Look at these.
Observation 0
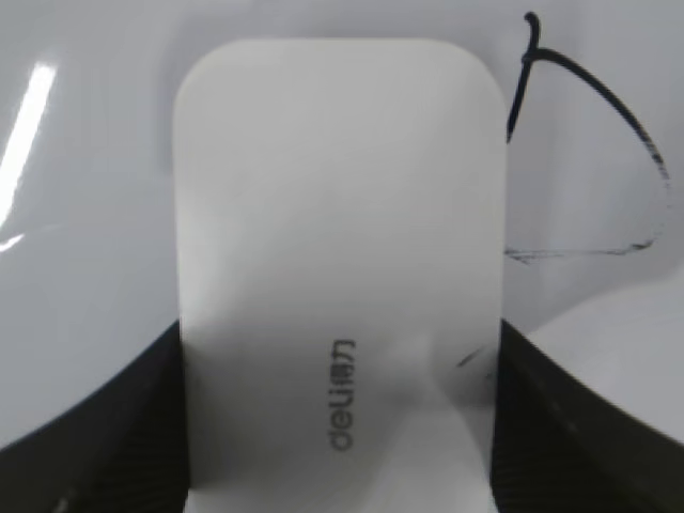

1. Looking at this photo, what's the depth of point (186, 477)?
Roughly 10.2 centimetres.
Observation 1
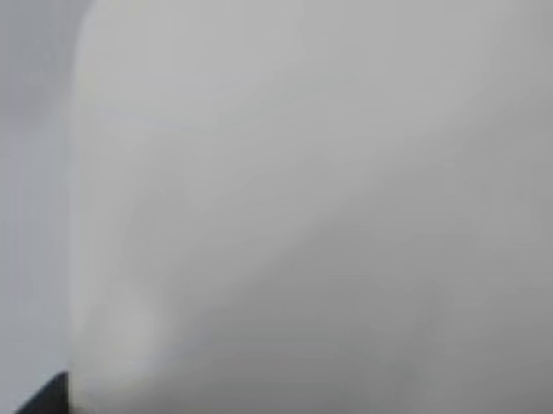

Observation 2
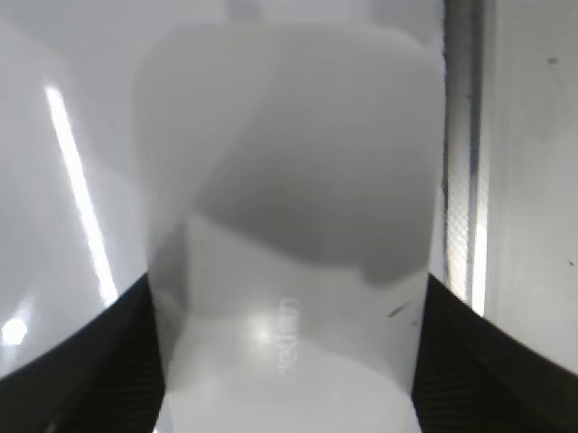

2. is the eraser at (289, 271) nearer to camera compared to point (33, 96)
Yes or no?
yes
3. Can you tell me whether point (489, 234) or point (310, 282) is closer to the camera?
Point (310, 282) sits closer.
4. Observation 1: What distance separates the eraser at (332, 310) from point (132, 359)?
It comes to 2.3 centimetres.
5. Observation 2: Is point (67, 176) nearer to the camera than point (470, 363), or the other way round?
That's point (470, 363).
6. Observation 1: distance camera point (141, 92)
Close to 10.0 centimetres.
